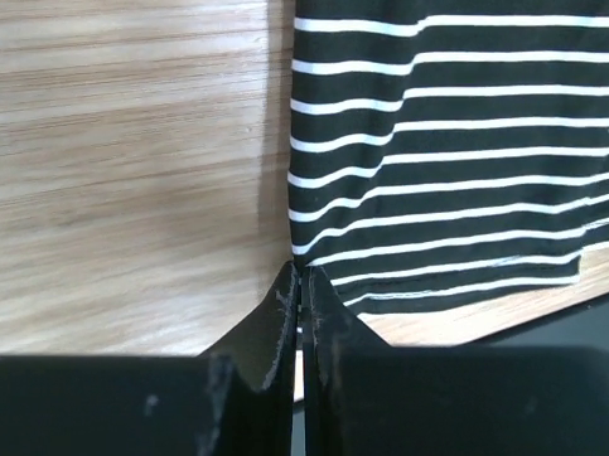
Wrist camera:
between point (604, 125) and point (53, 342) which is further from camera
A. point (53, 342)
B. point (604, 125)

B

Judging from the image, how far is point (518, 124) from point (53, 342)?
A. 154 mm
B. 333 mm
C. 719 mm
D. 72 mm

A

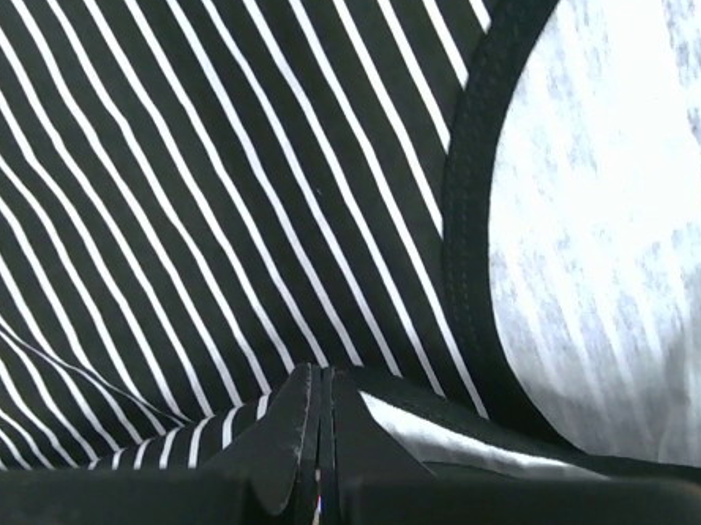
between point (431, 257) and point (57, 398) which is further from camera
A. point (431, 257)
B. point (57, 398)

B

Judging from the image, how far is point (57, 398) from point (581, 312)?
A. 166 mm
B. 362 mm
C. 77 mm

A

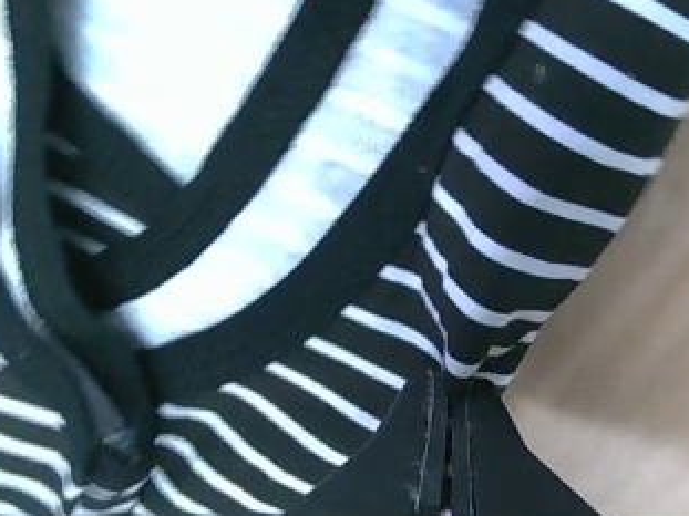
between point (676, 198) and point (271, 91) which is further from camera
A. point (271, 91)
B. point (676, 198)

A

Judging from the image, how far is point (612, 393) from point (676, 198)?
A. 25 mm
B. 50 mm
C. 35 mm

C

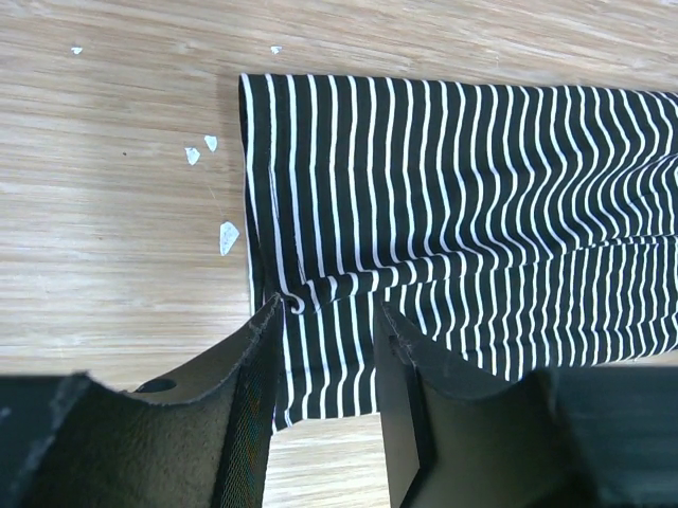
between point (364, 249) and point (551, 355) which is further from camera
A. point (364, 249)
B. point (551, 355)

B

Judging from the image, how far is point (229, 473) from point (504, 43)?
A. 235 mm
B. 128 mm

A

